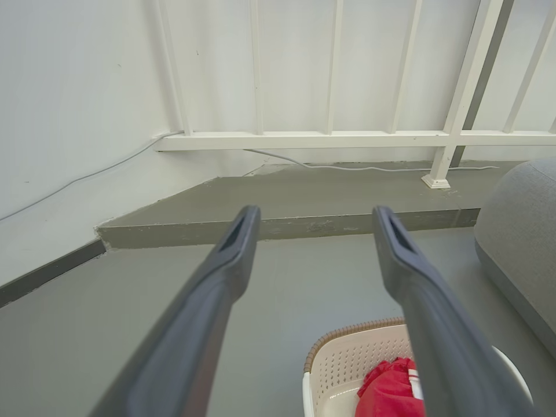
Input: What is the distance between the camera and point (379, 325)?
Output: 44.4 cm.
Input: From where this photo was taken, how far away is point (308, 264)?
Output: 73.4 cm.
Input: depth of the basket at (340, 358)
Output: 44.8 cm.
Input: Give an estimate of the distance between point (456, 136) and the basket at (340, 358).
Output: 72.9 cm.
Input: Along the viewing direction, how far away is point (456, 136)?
Output: 80.2 cm.
Input: Estimate the distance from the camera to point (375, 281).
Output: 68.0 cm.
